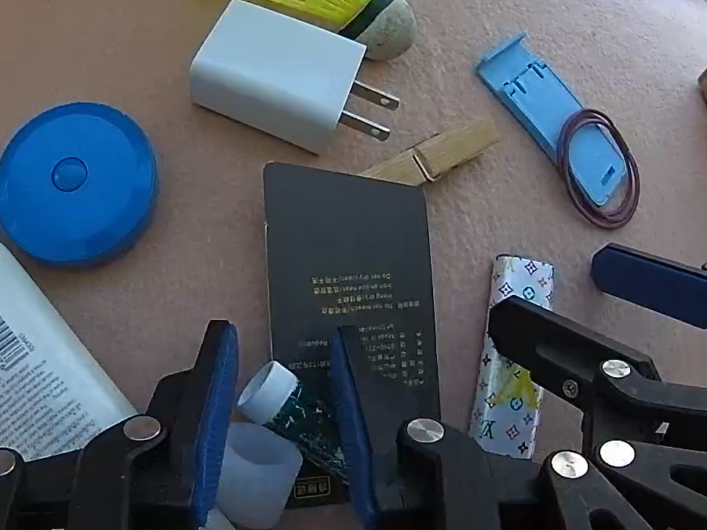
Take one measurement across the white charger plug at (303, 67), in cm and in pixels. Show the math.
True span ≈ 3.6 cm
Edge pixels: (275, 135), (320, 28)
Apparent span = √((320 − 275)² + (135 − 28)²) = 116 px
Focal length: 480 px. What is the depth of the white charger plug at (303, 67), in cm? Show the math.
Distance = focal length × true span ÷ apparent span = 480 × 3.6 ÷ 116 = 14.9 cm
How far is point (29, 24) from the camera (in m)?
0.157
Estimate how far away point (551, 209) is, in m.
0.161
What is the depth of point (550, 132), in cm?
16.8
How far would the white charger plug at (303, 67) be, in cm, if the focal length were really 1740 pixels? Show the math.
Distance = focal length × true span ÷ apparent span = 1740 × 3.6 ÷ 116 = 54.0 cm
